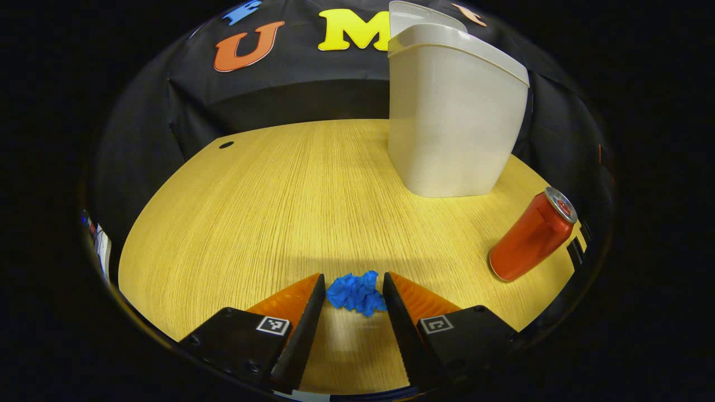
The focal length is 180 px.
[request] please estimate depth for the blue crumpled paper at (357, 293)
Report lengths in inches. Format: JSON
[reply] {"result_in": 5.4}
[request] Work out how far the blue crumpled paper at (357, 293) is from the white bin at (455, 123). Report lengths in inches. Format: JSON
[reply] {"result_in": 8.5}
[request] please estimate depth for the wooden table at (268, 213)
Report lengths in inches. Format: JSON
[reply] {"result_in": 8.5}
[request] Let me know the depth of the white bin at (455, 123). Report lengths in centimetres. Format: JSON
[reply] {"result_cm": 15.2}
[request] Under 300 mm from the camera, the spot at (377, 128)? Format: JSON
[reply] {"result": false}
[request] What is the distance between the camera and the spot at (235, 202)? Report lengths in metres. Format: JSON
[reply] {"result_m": 0.229}
